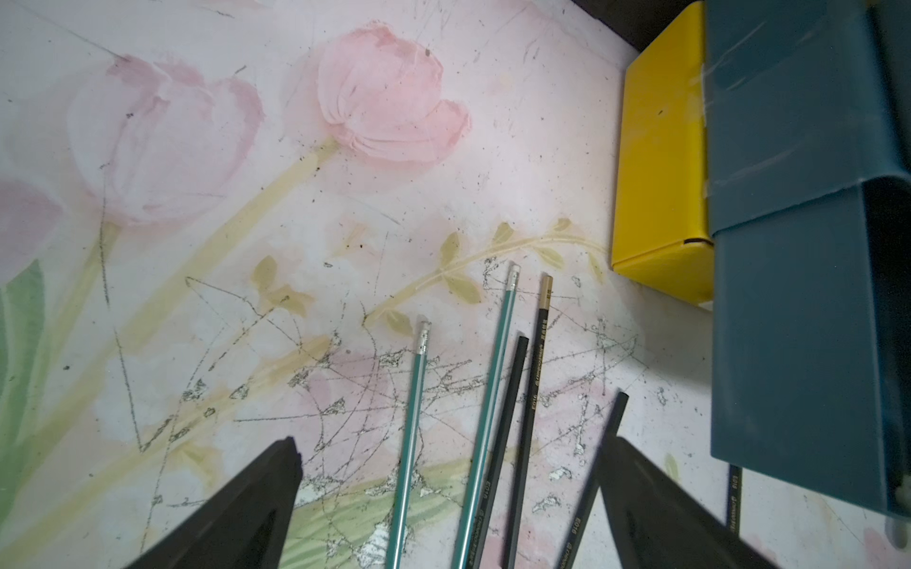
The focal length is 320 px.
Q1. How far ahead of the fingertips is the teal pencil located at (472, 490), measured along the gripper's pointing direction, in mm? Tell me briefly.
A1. About 55 mm.

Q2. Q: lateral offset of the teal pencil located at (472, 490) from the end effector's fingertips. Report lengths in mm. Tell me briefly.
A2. That's 14 mm to the right.

